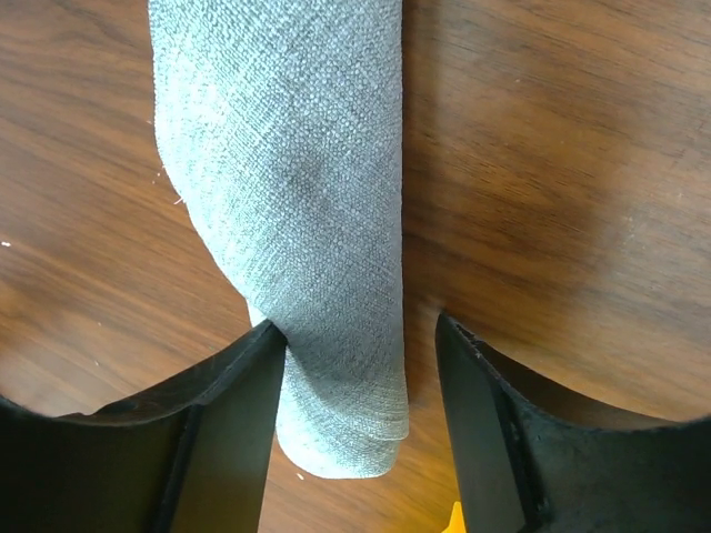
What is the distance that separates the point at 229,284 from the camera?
18.5 centimetres

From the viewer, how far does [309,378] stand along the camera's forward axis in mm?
137

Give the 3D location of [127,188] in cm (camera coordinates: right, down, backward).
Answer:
(-9.8, -3.5, -17.9)

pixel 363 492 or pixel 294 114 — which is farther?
pixel 363 492

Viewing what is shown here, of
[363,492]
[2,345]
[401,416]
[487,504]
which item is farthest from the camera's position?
[2,345]

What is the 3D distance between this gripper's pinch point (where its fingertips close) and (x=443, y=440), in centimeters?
7.4

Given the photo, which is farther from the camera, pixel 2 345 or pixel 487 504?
pixel 2 345

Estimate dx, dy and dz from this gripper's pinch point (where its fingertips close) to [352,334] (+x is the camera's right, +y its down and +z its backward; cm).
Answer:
(-0.2, 0.0, 2.2)

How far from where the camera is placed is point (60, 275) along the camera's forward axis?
9.38 inches

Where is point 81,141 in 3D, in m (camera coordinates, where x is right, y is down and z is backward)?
(-0.114, -0.053, -0.174)

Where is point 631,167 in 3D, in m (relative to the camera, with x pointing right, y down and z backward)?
(0.065, -0.026, -0.104)

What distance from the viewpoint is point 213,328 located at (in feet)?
0.68

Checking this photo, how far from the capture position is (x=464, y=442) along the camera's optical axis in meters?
0.11

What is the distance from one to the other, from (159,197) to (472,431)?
146 mm

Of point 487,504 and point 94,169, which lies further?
point 94,169

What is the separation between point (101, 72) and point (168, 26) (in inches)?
3.07

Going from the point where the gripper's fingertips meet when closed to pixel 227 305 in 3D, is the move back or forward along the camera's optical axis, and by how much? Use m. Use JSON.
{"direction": "forward", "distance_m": 0.045}

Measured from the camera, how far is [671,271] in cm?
11.4

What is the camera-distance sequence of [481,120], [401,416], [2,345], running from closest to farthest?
[481,120] < [401,416] < [2,345]

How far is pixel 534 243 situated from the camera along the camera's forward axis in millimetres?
124

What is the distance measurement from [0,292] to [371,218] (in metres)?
0.29

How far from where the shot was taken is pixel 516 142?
0.367 feet

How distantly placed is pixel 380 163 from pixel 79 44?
4.81 inches

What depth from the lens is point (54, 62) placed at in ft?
0.52

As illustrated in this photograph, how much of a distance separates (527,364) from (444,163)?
75 millimetres

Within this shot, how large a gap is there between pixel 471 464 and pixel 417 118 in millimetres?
89

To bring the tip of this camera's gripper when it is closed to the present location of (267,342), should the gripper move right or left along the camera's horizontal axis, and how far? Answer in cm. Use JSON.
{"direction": "left", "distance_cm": 2.6}
